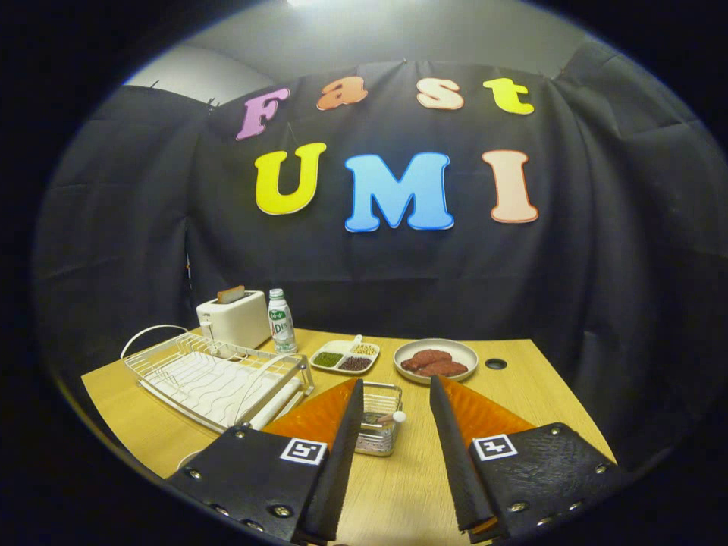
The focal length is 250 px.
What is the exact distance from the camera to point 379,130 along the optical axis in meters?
0.78

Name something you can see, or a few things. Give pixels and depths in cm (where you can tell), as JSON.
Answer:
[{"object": "basket", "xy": [379, 428]}, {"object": "dish rack", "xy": [216, 375], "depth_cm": 46.0}, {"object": "bench", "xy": [398, 485]}]

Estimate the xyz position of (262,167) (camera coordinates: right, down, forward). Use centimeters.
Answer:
(-43.9, -49.9, 89.3)

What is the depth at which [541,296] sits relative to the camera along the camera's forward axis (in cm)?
68.8

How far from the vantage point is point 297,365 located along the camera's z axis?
43.0cm

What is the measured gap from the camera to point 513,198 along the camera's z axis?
0.69 m

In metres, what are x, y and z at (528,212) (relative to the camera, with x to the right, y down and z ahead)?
(0.536, -0.241, 0.675)

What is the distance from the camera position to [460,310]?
2.517 feet

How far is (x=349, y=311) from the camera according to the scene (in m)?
0.86

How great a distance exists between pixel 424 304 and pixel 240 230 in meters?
0.80

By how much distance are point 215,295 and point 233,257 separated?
229 millimetres

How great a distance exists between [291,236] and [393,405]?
747 mm

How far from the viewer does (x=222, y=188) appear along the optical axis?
3.082 ft

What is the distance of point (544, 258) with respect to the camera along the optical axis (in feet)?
2.21

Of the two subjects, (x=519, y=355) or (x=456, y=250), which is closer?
(x=519, y=355)

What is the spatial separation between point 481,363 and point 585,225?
0.65m

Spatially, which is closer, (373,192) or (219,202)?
(373,192)

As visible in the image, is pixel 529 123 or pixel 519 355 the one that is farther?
pixel 529 123
